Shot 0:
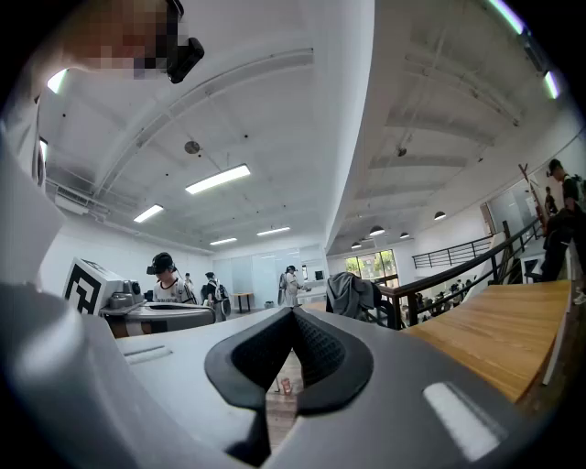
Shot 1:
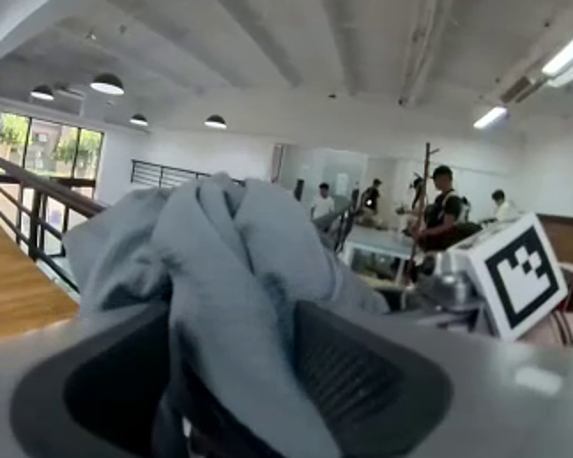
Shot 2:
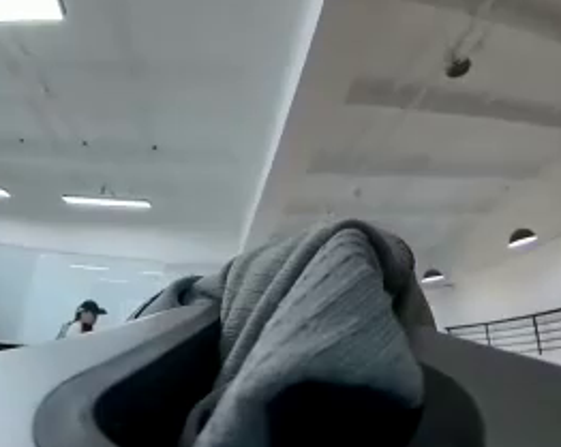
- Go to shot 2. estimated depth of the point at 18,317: 4.31 m
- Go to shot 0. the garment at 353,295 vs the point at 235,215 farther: the point at 235,215
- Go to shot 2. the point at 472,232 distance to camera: 6.71 m
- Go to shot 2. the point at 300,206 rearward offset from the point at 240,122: 1.99 m
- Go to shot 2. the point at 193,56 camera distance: 2.73 m
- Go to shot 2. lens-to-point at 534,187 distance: 5.26 m
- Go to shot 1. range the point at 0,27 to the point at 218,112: 5.24 m
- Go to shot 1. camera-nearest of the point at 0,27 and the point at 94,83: the point at 0,27
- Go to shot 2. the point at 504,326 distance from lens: 5.89 m
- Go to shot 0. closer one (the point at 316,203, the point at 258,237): the point at 316,203
